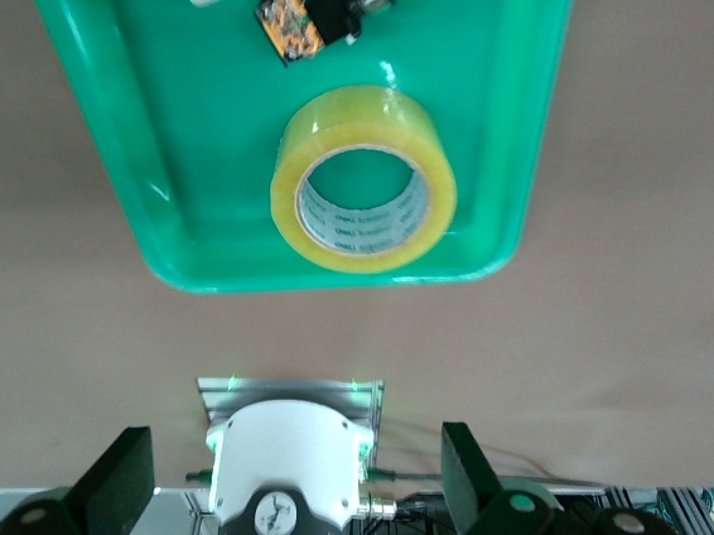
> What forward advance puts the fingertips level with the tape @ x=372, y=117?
4.4 in
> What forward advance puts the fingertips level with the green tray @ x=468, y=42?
5.1 in
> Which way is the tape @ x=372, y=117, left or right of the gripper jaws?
Right
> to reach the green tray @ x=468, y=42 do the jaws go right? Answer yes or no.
Yes
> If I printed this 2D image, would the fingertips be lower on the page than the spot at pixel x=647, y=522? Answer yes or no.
No
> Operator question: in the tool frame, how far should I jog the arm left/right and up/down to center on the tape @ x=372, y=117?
Right 1.3 in and up 4.9 in
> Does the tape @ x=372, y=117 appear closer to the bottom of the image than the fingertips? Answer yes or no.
No
